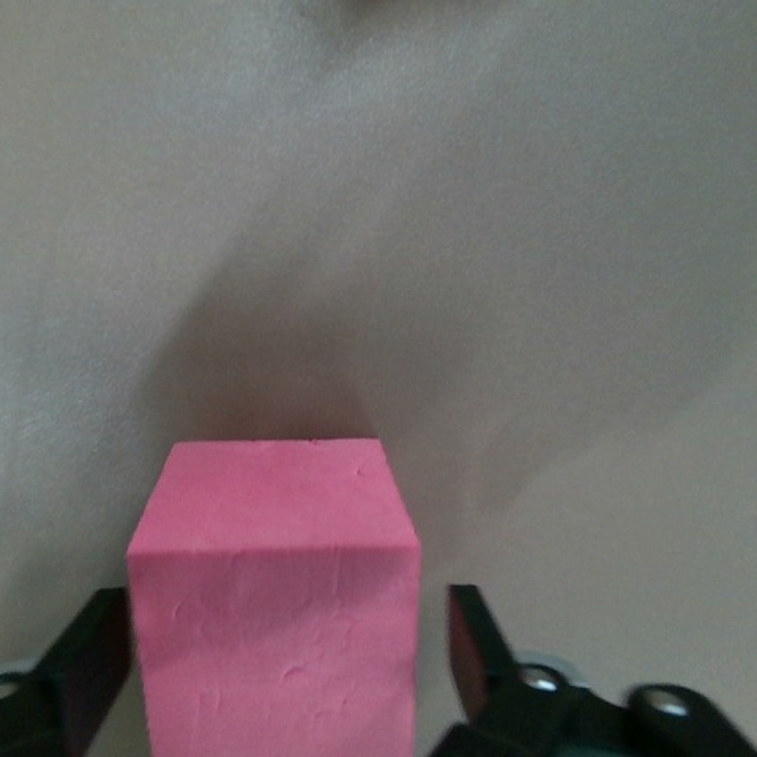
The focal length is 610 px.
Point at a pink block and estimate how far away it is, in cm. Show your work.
Position in the image: (273, 551)
Edges: (131, 598), (417, 598)
Apparent size = 417 - 131 = 286 px
True size ≈ 5.5 cm
Distance = focal length × true size / apparent size = 610 × 5.5 / 286 = 11.7 cm
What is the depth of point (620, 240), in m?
0.165
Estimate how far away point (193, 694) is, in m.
0.123
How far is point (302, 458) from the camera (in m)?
0.156
